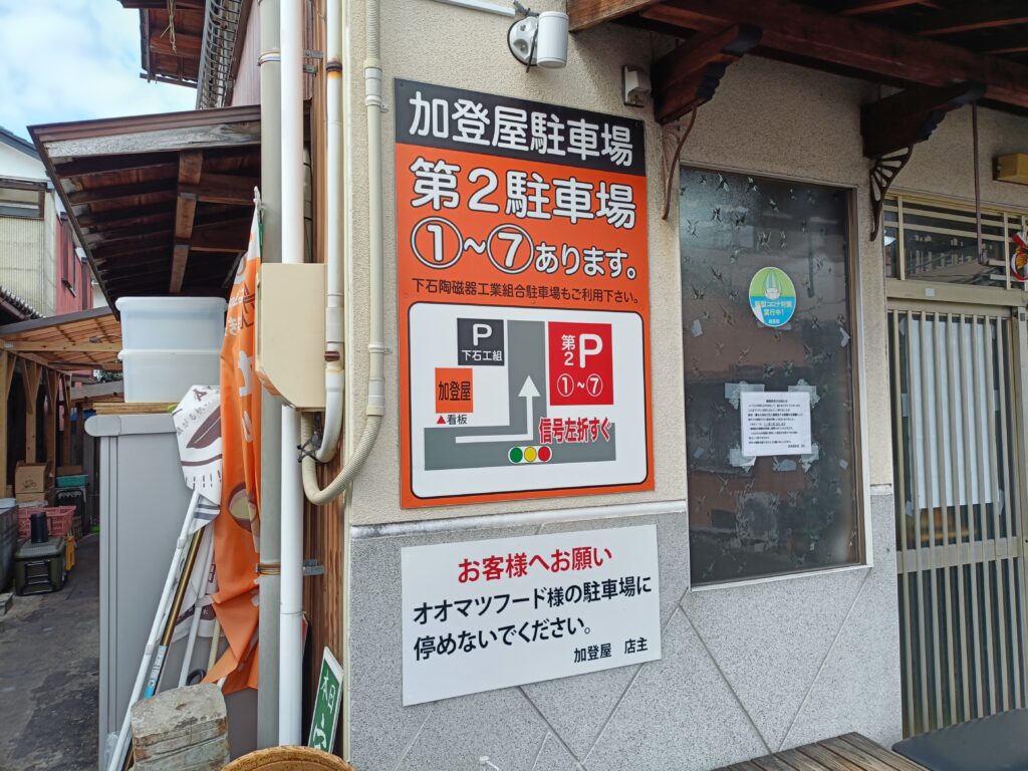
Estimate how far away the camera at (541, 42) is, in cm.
208.0
